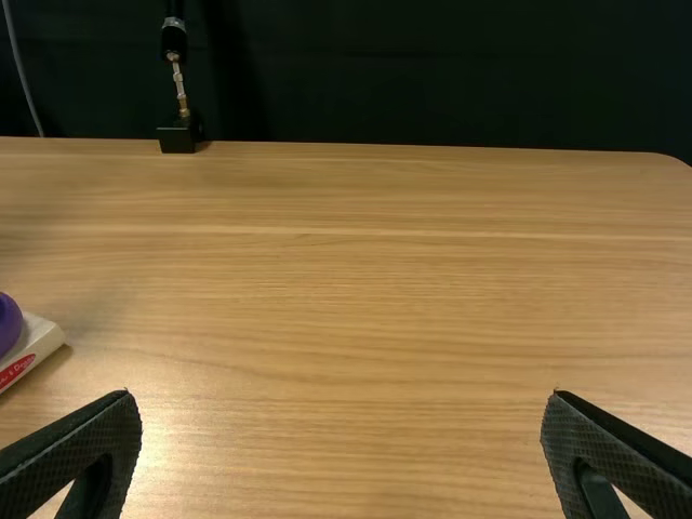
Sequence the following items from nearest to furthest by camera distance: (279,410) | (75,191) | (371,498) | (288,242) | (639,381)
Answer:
(371,498) → (279,410) → (639,381) → (288,242) → (75,191)

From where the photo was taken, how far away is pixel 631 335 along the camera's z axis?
31.1cm

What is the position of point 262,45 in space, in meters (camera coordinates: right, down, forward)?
(-0.121, -0.339, 0.654)

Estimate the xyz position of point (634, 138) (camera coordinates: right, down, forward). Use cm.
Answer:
(49.0, -20.4, 68.9)

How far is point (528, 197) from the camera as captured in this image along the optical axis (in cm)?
48.4

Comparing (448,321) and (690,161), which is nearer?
(448,321)

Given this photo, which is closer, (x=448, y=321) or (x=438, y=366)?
(x=438, y=366)

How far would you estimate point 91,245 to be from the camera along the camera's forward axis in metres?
0.391

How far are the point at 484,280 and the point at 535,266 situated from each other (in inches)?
2.24

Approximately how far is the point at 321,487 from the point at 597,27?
0.714m

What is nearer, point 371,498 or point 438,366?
point 371,498

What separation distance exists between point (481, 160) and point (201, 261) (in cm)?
39.4

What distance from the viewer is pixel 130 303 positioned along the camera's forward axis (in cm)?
32.8

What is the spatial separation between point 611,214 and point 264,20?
0.550 meters

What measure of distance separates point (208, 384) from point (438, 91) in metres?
0.588

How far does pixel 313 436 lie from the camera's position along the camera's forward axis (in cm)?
24.2

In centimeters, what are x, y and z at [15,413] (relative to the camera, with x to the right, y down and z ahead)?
(-19.5, 9.2, 25.0)

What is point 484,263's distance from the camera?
0.380 meters

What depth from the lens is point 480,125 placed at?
27.45 inches

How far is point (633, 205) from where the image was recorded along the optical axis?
1.559ft

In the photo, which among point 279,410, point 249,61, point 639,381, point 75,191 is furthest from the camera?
point 249,61

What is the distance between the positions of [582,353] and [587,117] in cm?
53.5

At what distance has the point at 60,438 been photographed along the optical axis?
0.232 ft
